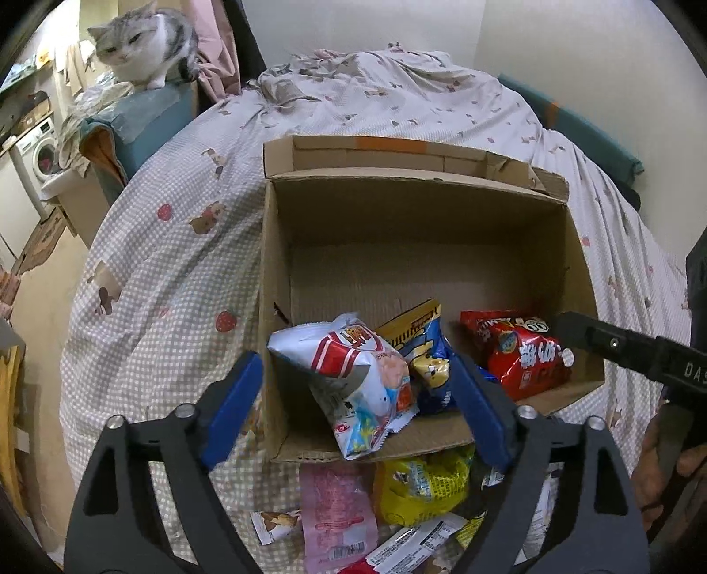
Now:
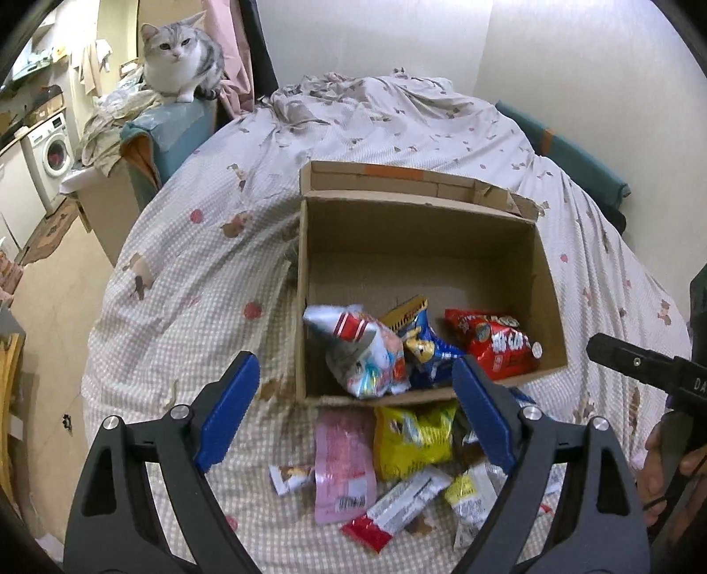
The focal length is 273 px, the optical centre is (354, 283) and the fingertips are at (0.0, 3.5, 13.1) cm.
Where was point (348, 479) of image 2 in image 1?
[342, 529]
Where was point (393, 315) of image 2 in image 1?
[397, 325]
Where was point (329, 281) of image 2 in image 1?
[315, 282]
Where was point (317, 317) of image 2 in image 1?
[287, 346]
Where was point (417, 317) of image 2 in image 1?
[428, 328]
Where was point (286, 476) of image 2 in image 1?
[269, 525]
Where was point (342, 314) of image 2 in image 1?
[323, 340]
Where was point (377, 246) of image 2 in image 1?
[373, 235]
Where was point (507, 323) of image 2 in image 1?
[535, 328]
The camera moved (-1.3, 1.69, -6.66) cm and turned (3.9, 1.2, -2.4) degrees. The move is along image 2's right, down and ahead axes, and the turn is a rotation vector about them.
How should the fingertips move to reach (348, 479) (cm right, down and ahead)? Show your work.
Match in image 1: (342, 529)
Lens distortion: too large to triangulate
Depth ≈ 18.9 cm
Right of the camera ≈ -0.5 cm
Down from the camera ≈ 16.8 cm
From the fingertips = (right, down, depth) - fingertips = (-0.5, 16.8, 18.9) - (0.0, 3.5, 13.1) = (-0.5, 13.3, 5.8) cm
Would the fingertips close on that exact spot? no
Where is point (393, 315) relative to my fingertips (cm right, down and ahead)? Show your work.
Match in image 1: (397, 325)
Lens distortion: small
Corrected for the turn = (397, 325) rotated by (-3.9, -1.2, 2.4) degrees = (389, 346)
Shift in y = 346 - 315 = 31 px
Pixels from centre = 346 - 283 = 63 px
Depth = (focal length × move down - pixels from centre × move ahead) / shift = (273 × 1.69 - 63 × (-6.66)) / 31 = (461.37 - (-419.58)) / 31 = 880.95 / 31 = 28.4 cm
Right of the camera ≈ 4.2 cm
Down from the camera ≈ 3.4 cm
From the fingertips = (right, down, depth) - fingertips = (4.2, 3.4, 28.4) - (0.0, 3.5, 13.1) = (4.2, -0.1, 15.3) cm
Would the fingertips close on that exact spot? no
